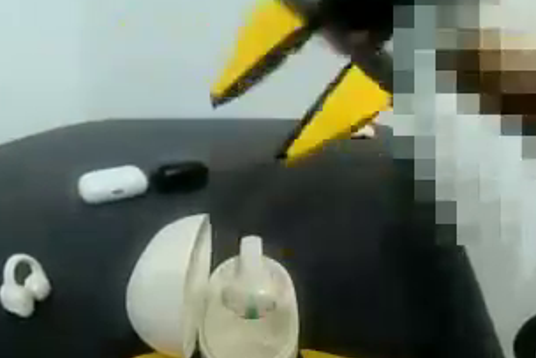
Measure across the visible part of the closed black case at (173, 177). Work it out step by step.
True span ≈ 5.1 cm
Edge pixels: (150, 177), (208, 177)
Span in the image = 208 − 150 = 58 px
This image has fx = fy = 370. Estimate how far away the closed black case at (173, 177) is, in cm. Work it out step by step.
Depth = focal length × true span ÷ span in the image = 370 × 5.1 ÷ 58 = 32.5 cm
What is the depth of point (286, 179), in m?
0.330
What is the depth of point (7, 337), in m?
0.124
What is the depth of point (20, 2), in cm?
55.4
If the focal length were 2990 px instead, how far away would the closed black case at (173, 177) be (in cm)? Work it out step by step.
Depth = focal length × true span ÷ span in the image = 2990 × 5.1 ÷ 58 = 262.9 cm
